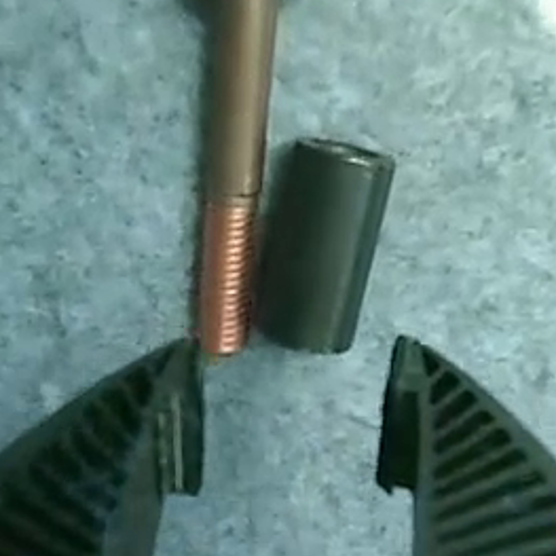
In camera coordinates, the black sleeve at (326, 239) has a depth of 157 millimeters.
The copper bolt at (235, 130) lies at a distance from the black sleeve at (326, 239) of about 24 millimeters.
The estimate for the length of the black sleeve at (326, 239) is 36 millimeters.
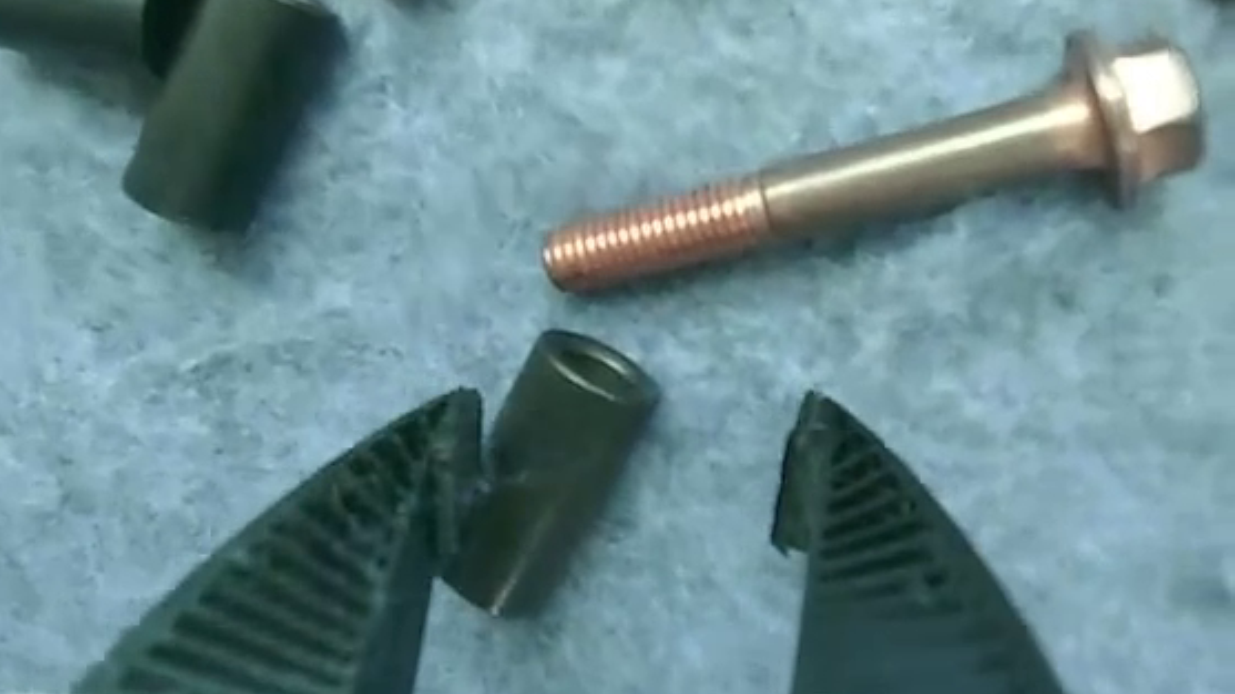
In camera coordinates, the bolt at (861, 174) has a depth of 116 millimeters.
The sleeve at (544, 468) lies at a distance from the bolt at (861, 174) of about 52 millimeters.
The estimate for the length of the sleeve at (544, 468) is 37 millimeters.
